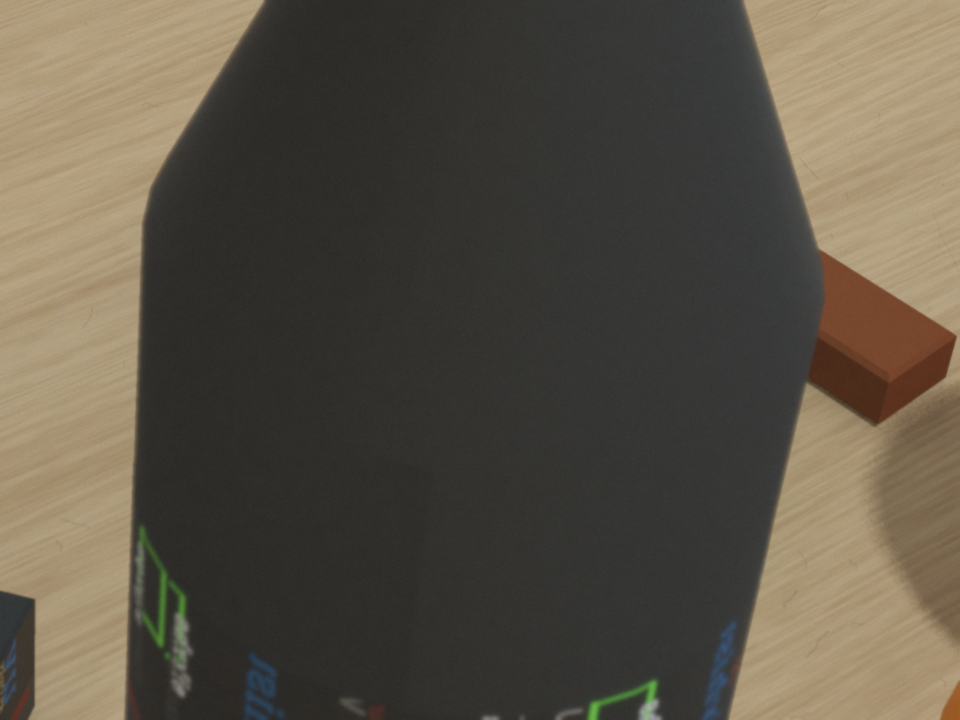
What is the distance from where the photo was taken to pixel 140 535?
1.085 ft

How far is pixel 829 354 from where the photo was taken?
0.588 metres

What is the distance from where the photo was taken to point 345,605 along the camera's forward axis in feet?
0.996

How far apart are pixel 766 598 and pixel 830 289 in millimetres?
83

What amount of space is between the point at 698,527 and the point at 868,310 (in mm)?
297

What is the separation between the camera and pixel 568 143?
27.9 cm

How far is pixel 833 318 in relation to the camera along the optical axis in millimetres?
592

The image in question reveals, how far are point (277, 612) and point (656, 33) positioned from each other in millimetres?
77

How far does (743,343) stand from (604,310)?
0.019 meters

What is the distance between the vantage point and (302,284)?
0.945 ft

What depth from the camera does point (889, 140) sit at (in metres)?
0.668

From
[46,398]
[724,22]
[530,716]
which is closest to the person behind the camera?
[724,22]

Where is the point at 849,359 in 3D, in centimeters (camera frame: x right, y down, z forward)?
(7.6, 0.0, 58.5)

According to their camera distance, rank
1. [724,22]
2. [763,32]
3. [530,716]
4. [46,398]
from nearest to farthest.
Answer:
[724,22] < [530,716] < [46,398] < [763,32]

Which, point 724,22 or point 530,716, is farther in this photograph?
point 530,716

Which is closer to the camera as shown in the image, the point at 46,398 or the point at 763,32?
the point at 46,398

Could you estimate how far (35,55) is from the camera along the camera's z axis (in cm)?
65.8

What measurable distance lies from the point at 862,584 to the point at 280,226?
11.22 inches

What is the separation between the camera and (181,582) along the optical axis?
0.320m

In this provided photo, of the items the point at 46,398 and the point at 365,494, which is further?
the point at 46,398

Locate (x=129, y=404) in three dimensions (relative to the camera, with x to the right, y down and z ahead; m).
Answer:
(-0.070, 0.009, 0.570)

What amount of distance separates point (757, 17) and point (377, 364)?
0.431 m

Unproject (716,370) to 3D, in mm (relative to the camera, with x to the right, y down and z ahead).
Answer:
(24, 1, 294)
